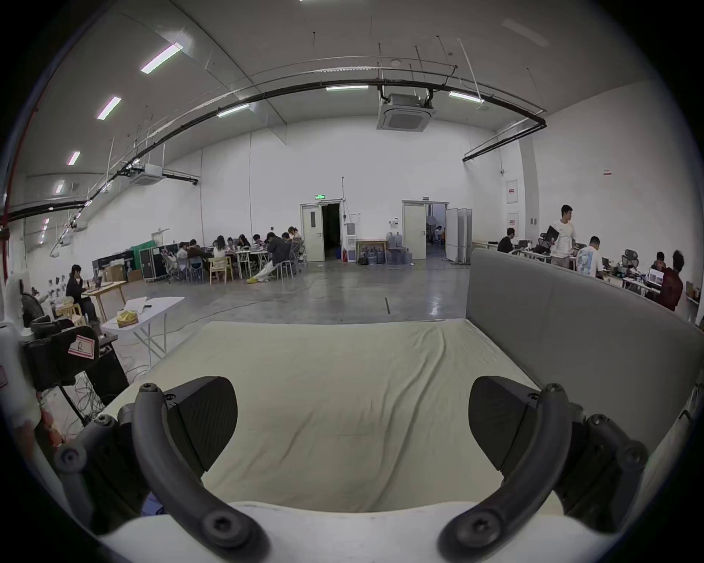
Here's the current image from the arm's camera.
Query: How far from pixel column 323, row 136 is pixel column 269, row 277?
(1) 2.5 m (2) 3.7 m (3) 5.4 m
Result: 3
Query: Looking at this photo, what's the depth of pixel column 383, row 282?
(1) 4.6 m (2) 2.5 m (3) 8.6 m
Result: 1
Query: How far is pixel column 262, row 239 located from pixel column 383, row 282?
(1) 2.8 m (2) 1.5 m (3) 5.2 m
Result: 3
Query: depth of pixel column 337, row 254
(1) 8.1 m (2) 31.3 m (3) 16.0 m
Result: 1
